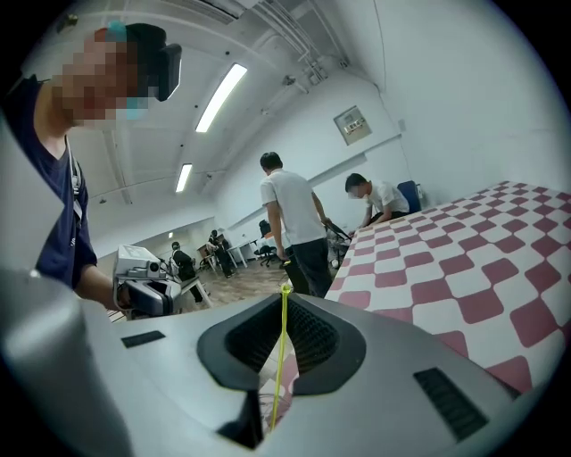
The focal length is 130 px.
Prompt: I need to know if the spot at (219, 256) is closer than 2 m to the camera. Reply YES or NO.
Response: NO

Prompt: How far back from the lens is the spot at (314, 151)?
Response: Approximately 2.37 m.

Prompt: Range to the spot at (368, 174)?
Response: Somewhere near 2.08 m.

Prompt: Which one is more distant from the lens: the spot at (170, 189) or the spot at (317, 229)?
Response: The spot at (170, 189), it's more distant.

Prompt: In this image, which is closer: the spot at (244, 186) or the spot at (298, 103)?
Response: Going with the spot at (298, 103).

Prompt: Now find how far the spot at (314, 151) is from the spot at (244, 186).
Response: 2.20 m or so.

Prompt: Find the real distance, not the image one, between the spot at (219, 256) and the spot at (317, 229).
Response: Roughly 3.63 m in a straight line.

